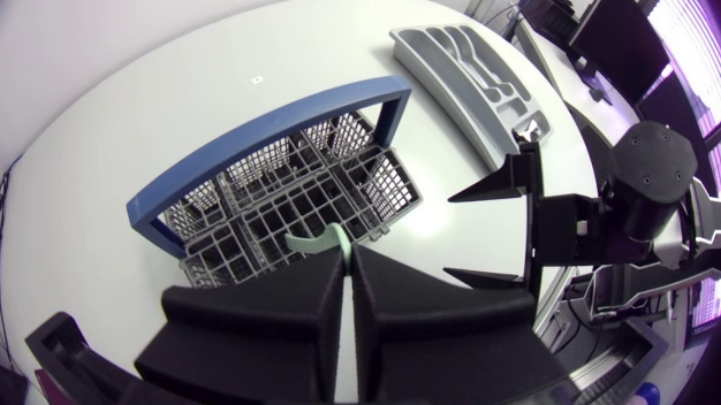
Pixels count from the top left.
Operator: What distance is the surface at (276, 66) from the camera at? I need it in millimeters.
Robot: 415 mm, roughly.
Operator: What's the range from the camera to the surface at (479, 279)? I need it in millimeters.
Robot: Estimated at 211 mm.
Operator: Which is the more faraway one, the surface at (338, 107) or the surface at (442, 227)?
Robot: Farther: the surface at (442, 227)
Operator: is the surface at (412, 244) closer than 100 mm to the camera
Robot: Nope
